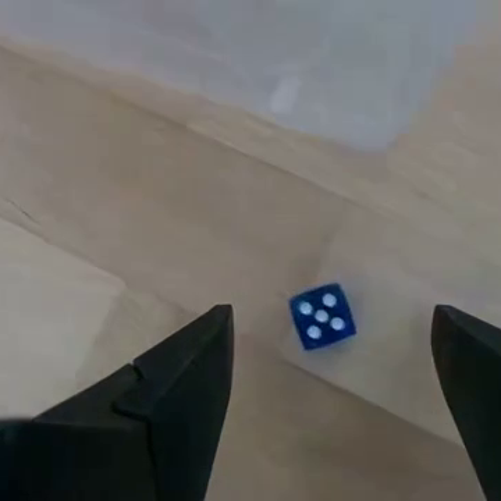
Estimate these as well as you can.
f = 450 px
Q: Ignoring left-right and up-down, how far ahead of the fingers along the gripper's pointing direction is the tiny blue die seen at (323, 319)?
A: 0.005 metres.
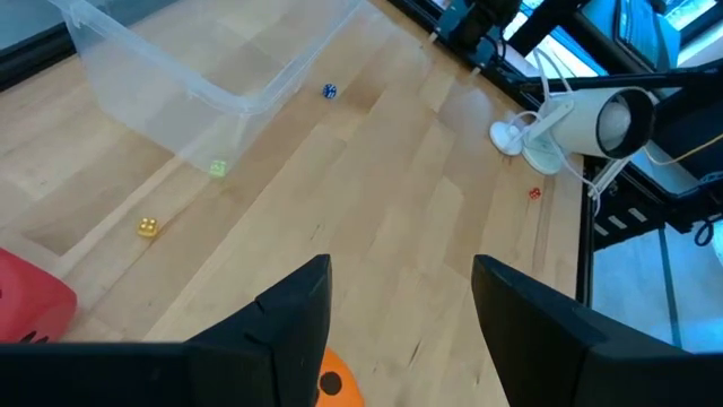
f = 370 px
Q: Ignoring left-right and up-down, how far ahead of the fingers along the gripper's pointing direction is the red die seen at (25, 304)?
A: 0.091 metres.
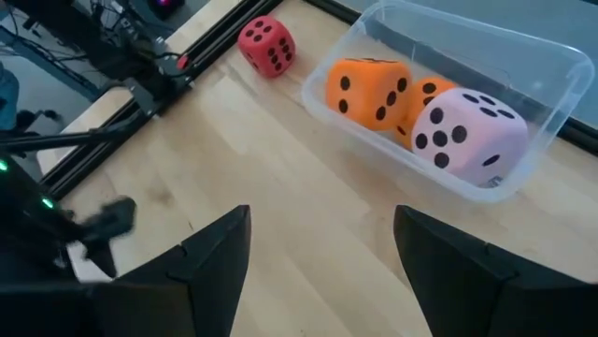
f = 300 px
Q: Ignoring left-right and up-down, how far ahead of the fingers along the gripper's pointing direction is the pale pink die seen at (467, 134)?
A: 0.185 metres.
